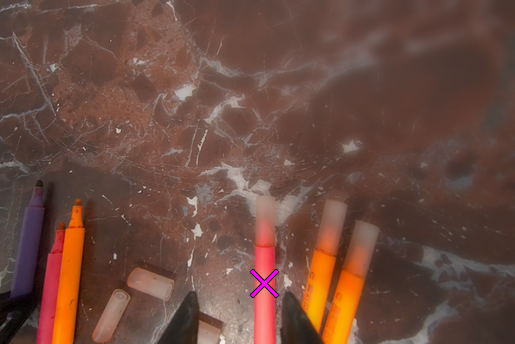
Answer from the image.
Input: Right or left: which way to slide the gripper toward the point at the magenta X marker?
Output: right
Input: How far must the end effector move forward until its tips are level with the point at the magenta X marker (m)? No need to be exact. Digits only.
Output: 0.05
